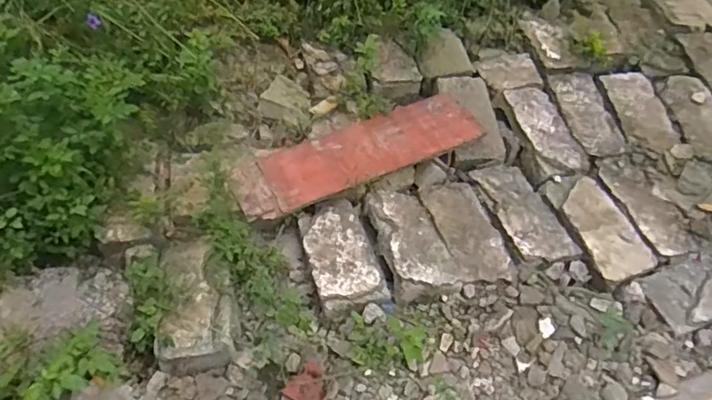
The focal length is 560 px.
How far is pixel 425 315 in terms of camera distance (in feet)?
4.936

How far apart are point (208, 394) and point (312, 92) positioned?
1083 mm

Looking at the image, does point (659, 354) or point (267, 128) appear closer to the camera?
point (659, 354)

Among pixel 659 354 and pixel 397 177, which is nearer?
pixel 659 354

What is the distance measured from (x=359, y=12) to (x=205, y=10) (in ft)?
1.810

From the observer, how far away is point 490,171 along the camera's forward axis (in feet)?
6.077

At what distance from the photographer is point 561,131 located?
6.375 ft

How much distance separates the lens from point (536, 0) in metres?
2.269

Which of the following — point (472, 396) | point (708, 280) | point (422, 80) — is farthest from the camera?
point (422, 80)

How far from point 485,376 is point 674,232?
2.610 ft

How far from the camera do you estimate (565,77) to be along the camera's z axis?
208.2 cm

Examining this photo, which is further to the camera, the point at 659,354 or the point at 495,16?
the point at 495,16

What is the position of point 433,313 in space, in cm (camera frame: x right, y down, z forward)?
(20.8, 30.6, 151.4)

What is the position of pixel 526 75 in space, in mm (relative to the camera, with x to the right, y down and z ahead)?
(629, -460, 2079)

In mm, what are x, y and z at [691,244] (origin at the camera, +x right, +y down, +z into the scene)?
(1022, 135, 1715)

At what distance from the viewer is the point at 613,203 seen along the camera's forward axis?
1754 millimetres

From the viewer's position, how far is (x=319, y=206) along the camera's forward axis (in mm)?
1727

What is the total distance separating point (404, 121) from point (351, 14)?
49.3 cm

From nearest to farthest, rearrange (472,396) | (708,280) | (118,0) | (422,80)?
1. (472,396)
2. (708,280)
3. (118,0)
4. (422,80)

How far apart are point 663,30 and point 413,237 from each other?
143.6cm

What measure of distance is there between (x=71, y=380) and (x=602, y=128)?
177.1cm

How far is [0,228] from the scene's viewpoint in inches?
54.80

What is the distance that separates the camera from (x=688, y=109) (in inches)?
77.83
